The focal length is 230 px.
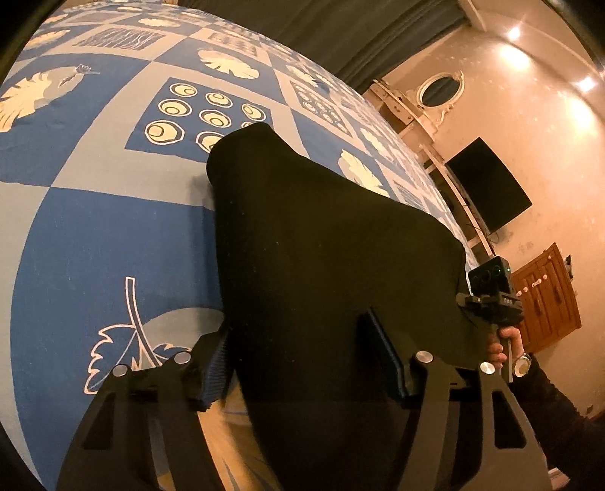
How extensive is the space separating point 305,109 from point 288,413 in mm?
427

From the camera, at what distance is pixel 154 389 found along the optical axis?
0.053m

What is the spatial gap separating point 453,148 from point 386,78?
4.926ft

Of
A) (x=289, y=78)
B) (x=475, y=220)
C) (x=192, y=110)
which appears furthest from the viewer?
(x=475, y=220)

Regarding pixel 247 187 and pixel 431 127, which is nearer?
pixel 247 187

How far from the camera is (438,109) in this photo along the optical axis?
2006 mm

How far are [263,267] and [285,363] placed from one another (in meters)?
0.042

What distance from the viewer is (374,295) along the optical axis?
5.15 inches

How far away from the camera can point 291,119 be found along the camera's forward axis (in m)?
0.286

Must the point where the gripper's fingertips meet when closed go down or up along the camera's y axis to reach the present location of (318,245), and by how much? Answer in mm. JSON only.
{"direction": "up", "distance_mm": 39}

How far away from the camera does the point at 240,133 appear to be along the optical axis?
13.0 cm

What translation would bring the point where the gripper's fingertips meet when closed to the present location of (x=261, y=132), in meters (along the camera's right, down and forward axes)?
(-0.028, -0.115, 0.008)

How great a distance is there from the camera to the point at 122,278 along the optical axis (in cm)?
8.2

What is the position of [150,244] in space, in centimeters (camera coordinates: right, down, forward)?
(-7.7, -0.4, 9.9)

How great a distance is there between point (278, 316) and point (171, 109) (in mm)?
200

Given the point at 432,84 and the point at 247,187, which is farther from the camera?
the point at 432,84

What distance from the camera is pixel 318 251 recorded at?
0.123 m

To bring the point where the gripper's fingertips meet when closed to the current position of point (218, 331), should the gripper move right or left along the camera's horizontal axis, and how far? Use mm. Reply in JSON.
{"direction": "left", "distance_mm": 35}

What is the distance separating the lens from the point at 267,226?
0.365 feet

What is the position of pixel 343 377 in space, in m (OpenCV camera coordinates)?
(0.018, 0.055, 0.090)

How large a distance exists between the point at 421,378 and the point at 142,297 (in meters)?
0.118

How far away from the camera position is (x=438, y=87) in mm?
2030

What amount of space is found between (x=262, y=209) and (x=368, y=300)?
0.076m

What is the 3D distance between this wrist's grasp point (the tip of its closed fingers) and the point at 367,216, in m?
0.083

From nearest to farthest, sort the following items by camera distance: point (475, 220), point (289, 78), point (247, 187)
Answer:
1. point (247, 187)
2. point (289, 78)
3. point (475, 220)

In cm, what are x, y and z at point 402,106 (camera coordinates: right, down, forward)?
(109.7, -161.9, 201.0)

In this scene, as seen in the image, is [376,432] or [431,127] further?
[431,127]
